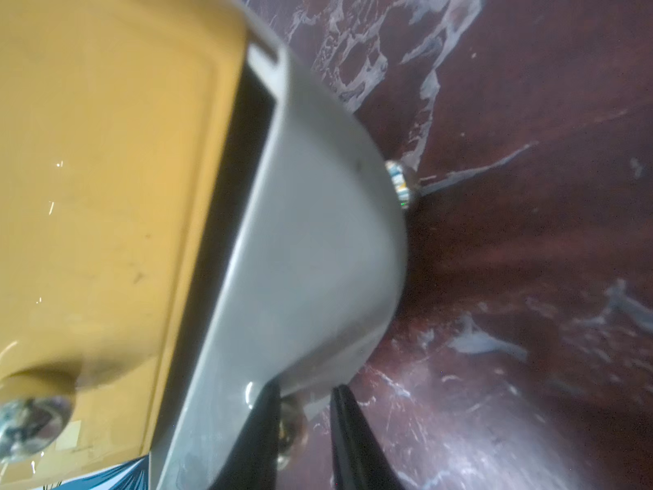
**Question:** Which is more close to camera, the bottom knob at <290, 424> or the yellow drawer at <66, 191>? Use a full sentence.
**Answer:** Between the bottom knob at <290, 424> and the yellow drawer at <66, 191>, the one that comes first in depth is the yellow drawer.

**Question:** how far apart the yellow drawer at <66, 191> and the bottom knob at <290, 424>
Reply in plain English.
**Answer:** Straight-line distance, the yellow drawer at <66, 191> to the bottom knob at <290, 424>: 0.086 m.

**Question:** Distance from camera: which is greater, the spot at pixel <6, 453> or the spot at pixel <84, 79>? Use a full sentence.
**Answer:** Measured from the camera, the farther of the spot at pixel <6, 453> and the spot at pixel <84, 79> is the spot at pixel <6, 453>.

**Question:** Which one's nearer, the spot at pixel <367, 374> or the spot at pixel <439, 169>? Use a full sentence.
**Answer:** When the spot at pixel <367, 374> and the spot at pixel <439, 169> are compared by distance to the camera, the closer is the spot at pixel <439, 169>.

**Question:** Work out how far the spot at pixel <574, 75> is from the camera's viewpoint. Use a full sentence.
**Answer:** The distance from the camera to the spot at pixel <574, 75> is 0.092 m.

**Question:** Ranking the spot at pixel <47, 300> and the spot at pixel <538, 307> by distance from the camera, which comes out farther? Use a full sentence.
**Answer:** Of the spot at pixel <47, 300> and the spot at pixel <538, 307>, the more remote from the camera is the spot at pixel <538, 307>.

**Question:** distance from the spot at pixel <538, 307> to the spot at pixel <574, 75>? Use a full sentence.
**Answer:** The estimated distance from the spot at pixel <574, 75> to the spot at pixel <538, 307> is 0.068 m.

